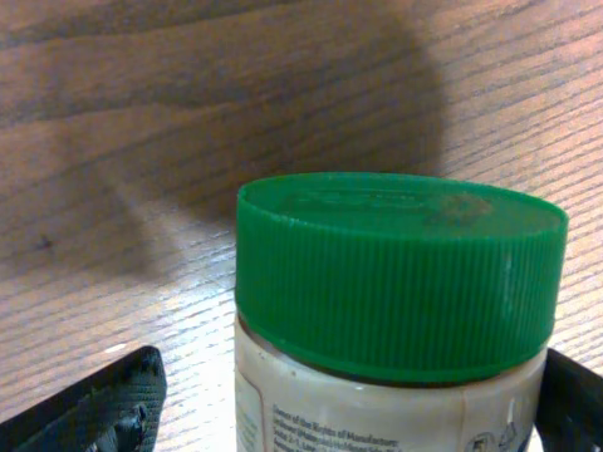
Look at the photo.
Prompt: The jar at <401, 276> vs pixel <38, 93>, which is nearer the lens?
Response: Going with the jar at <401, 276>.

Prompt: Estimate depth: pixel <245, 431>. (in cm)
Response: About 7.4cm.

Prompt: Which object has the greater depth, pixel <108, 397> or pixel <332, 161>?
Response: Pixel <332, 161>.

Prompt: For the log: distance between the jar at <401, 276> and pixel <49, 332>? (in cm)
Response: 11.1cm or so.

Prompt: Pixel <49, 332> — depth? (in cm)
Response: About 12.3cm.

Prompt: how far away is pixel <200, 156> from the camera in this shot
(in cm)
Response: Approximately 11.3cm.

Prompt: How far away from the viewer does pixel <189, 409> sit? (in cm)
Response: Somewhere near 13.3cm.

